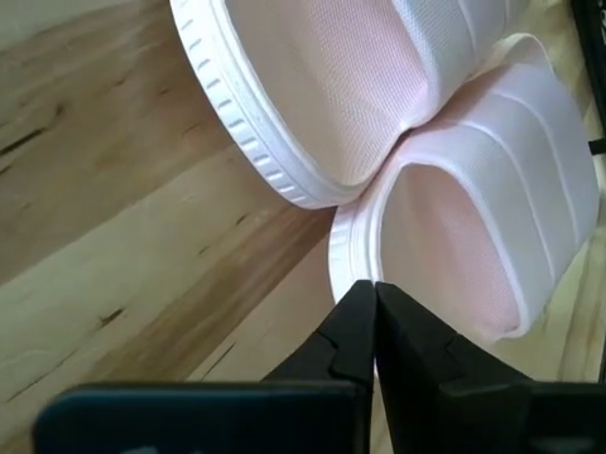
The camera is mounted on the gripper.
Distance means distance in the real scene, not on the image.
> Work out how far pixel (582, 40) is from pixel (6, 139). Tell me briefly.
About 56.8 centimeters apart.
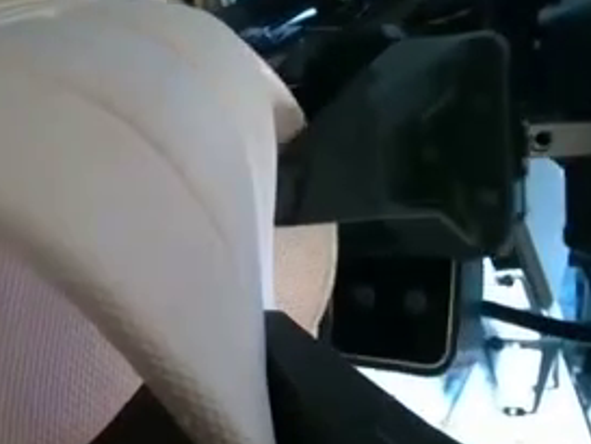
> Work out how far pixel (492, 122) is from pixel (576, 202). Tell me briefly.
About 4.4 centimeters apart.
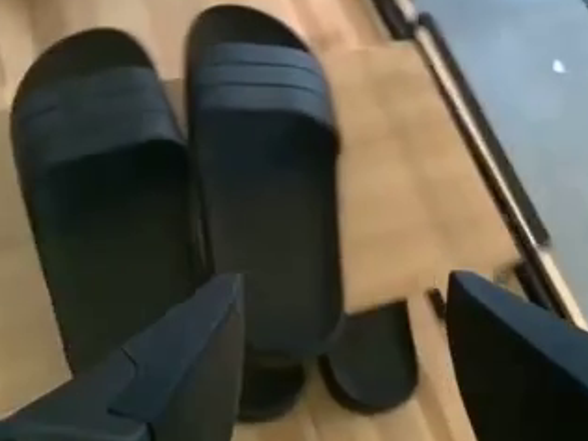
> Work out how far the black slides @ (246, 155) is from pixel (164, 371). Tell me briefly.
About 29.7 centimeters apart.
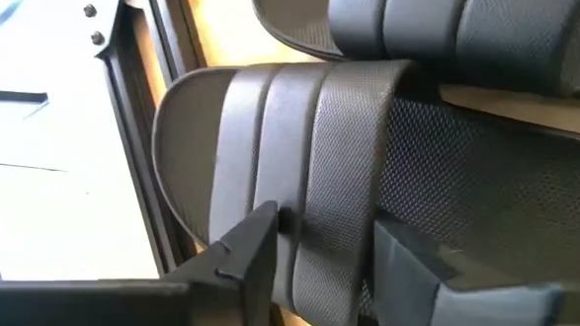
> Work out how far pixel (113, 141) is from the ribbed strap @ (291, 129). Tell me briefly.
About 19.4 centimeters apart.
